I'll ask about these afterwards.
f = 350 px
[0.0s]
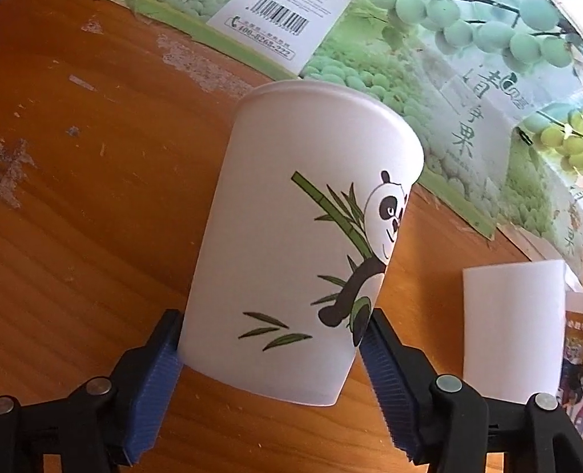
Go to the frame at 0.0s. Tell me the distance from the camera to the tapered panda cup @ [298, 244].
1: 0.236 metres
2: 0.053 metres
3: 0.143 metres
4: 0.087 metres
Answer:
4: 0.087 metres
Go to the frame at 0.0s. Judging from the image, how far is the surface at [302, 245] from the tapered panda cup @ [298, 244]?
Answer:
0.001 metres
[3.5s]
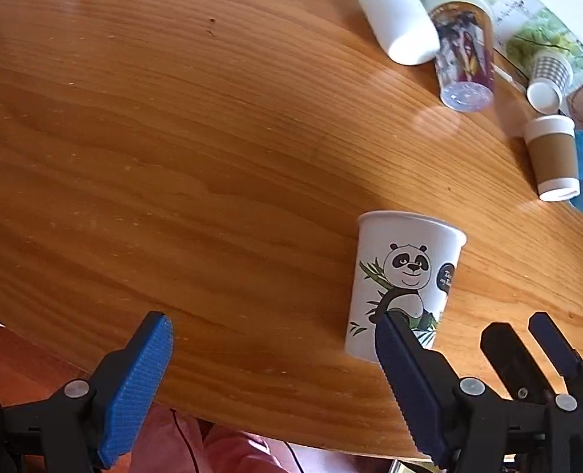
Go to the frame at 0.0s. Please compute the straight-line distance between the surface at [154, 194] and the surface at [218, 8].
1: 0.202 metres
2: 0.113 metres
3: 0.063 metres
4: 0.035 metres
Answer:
2: 0.113 metres
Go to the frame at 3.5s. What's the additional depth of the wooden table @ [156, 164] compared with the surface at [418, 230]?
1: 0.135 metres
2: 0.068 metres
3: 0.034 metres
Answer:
3: 0.034 metres
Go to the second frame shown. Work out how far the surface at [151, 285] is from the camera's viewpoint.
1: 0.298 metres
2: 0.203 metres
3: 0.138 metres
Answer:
2: 0.203 metres
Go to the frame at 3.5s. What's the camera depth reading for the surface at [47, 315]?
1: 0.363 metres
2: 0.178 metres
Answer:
2: 0.178 metres
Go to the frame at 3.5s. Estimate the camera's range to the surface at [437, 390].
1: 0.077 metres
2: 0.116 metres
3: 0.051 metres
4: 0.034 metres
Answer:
1: 0.077 metres
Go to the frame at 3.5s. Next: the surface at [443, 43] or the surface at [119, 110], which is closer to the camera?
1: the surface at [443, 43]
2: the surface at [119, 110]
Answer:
2: the surface at [119, 110]
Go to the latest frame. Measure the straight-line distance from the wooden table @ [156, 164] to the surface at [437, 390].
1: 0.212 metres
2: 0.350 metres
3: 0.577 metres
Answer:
1: 0.212 metres
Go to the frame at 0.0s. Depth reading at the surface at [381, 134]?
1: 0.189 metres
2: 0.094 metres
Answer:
2: 0.094 metres
